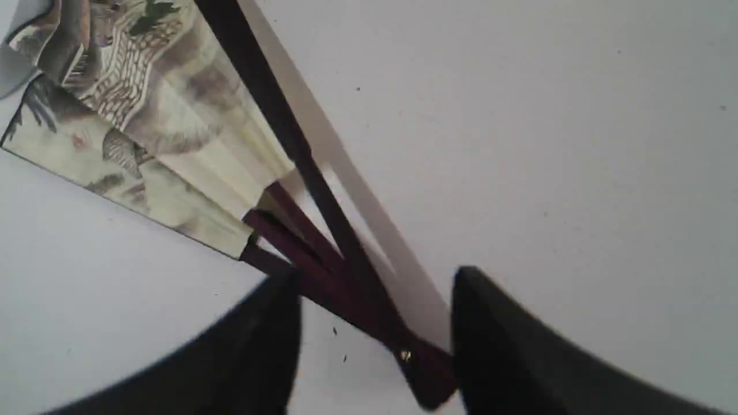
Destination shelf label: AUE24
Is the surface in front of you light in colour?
Yes, it's pale.
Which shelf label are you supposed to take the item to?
The item should go to the shelf labelled AUE24.
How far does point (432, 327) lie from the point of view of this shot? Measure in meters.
0.268 meters
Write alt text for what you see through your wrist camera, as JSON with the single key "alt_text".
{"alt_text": "A partly opened folding fan with dark ribs and a printed scene lies on a pale surface, with two dark, blurry gripper fingers at the bottom edge."}
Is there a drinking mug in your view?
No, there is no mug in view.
